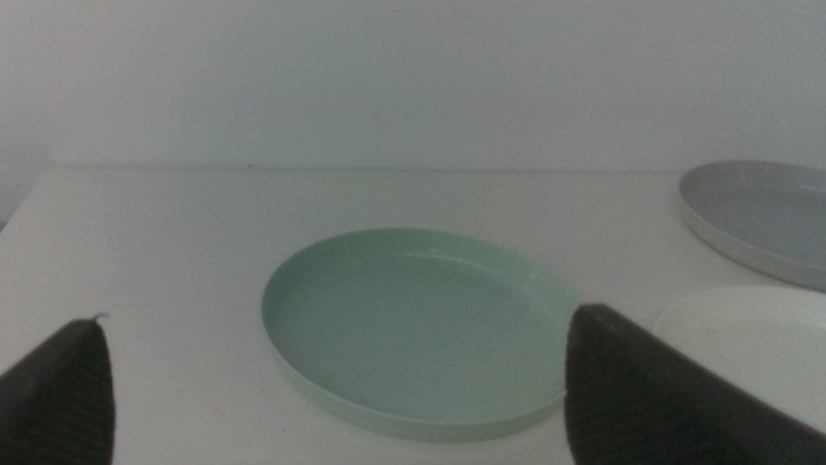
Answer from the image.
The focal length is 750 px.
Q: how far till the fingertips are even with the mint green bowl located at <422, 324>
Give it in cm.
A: About 28.2 cm
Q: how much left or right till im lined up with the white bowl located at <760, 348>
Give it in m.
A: Right: 0.252 m
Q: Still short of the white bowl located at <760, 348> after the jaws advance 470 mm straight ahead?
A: No
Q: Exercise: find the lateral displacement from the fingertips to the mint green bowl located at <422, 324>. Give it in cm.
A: Right: 6.1 cm
